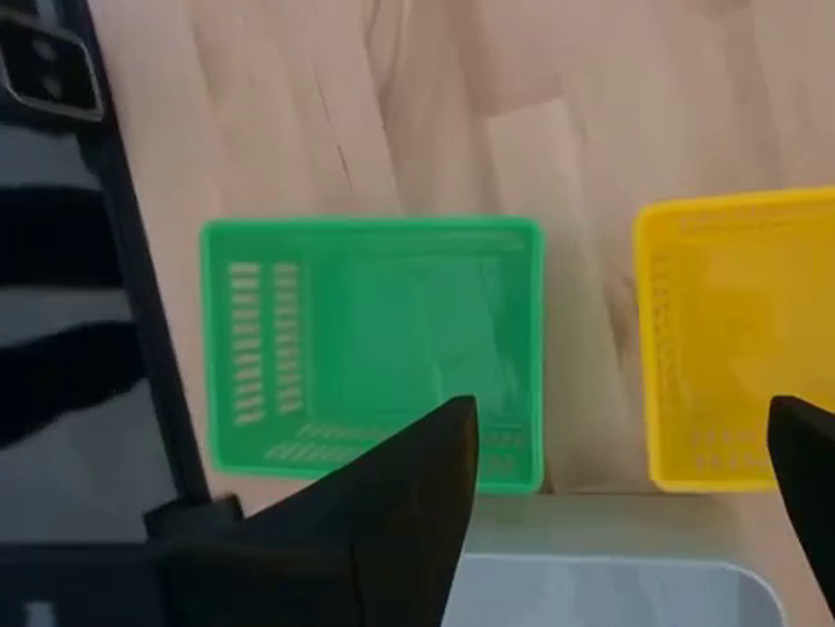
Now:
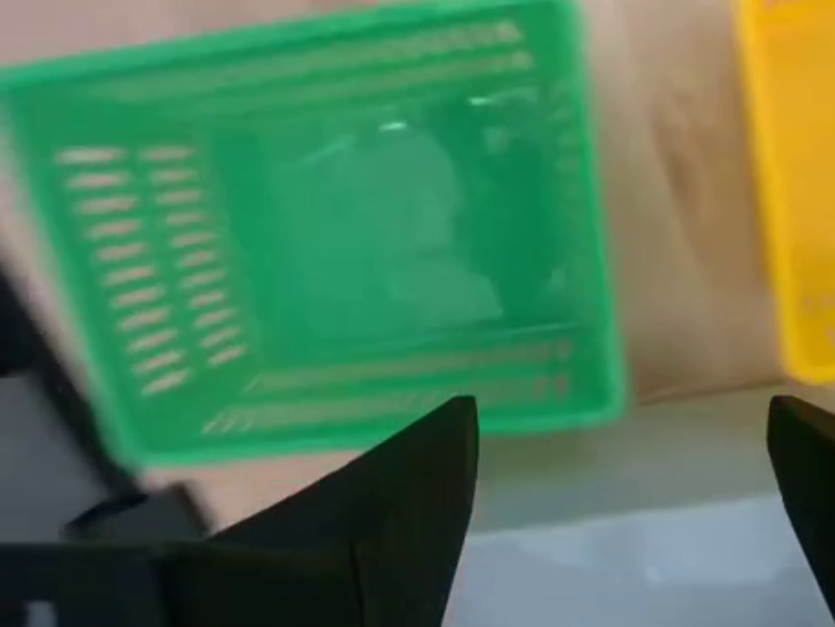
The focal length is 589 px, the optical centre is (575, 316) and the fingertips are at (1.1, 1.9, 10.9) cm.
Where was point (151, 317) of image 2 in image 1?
[252, 374]
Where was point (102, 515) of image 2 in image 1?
[168, 511]
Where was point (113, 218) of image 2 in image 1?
[247, 307]
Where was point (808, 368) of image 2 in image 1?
[664, 480]
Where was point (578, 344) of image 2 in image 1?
[524, 440]
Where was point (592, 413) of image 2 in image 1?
[520, 485]
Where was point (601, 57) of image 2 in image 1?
[574, 252]
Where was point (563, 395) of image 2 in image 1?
[506, 471]
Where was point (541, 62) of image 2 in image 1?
[525, 253]
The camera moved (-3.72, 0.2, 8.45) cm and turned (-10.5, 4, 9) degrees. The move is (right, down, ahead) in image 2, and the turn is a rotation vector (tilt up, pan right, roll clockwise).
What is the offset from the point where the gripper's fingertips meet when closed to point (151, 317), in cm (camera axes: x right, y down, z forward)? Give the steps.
Same point in image 1: (252, 374)
Lens distortion: small
Corrected for the turn = (252, 374) rotated by (10.5, -4, -9) degrees = (205, 321)
Disparity in x = 205 − 151 = 54 px
Pixels from centre = 205 − 575 = -370 px
Depth = (focal length × move right − pixels from centre × move ahead) ÷ disparity = (589 × (-3.72) − (-370) × 8.45) ÷ 54 = (-2191.08 − (-3126.5)) ÷ 54 = 935.42 ÷ 54 = 17.3 cm
Right of the camera ≈ -12.6 cm
Down from the camera ≈ 0.0 cm
From the fingertips = (right, down, depth) − fingertips = (-12.6, 0.0, 17.3) − (1.1, 1.9, 10.9) = (-13.7, -1.9, 6.4) cm
Between the fingers? no
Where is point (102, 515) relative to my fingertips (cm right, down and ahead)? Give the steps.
Same point in image 1: (168, 511)
Lens distortion: small
Corrected for the turn = (168, 511) rotated by (10.5, -4, -9) degrees = (156, 467)
Disparity in x = 156 − 102 = 54 px
Pixels from centre = 156 − 575 = -419 px
Depth = (focal length × move right − pixels from centre × move ahead) ÷ disparity = (589 × (-3.72) − (-419) × 8.45) ÷ 54 = (-2191.08 − (-3540.55)) ÷ 54 = 1349.47 ÷ 54 = 25.0 cm
Right of the camera ≈ -20.3 cm
Down from the camera ≈ 8.5 cm
From the fingertips = (right, down, depth) − fingertips = (-20.3, 8.5, 25.0) − (1.1, 1.9, 10.9) = (-21.4, 6.6, 14.1) cm
Between the fingers? no
